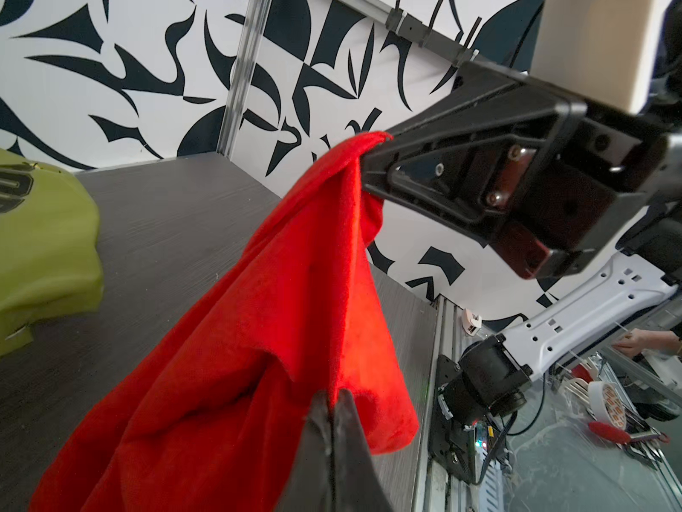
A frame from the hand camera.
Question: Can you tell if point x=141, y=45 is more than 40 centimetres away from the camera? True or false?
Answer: true

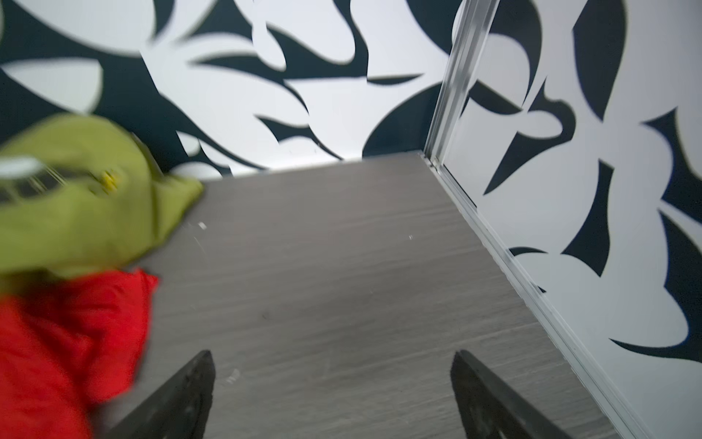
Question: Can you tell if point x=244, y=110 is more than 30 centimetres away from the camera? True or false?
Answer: true

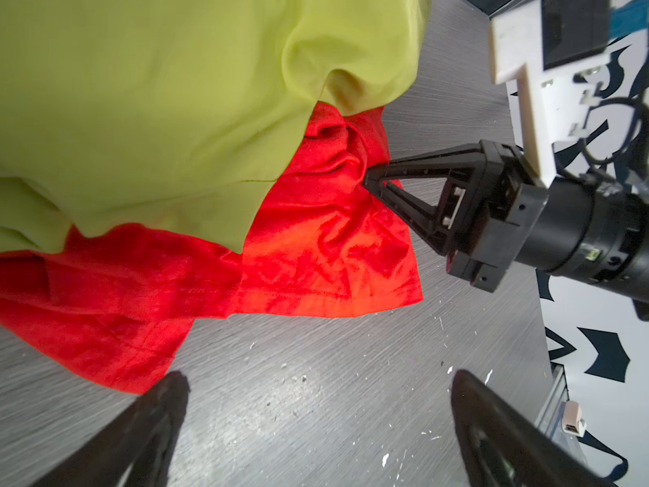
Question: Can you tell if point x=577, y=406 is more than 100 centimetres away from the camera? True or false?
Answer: false

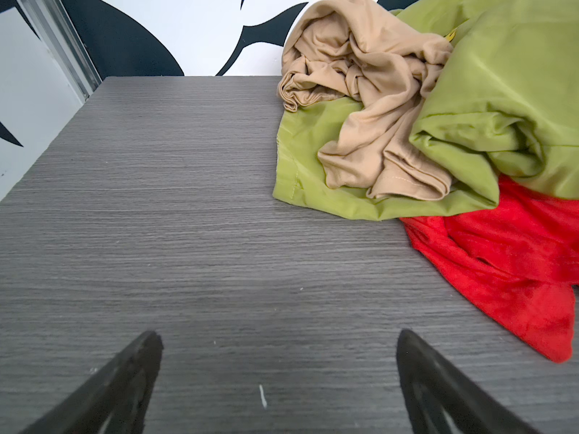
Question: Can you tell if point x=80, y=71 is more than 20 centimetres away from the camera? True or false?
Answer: true

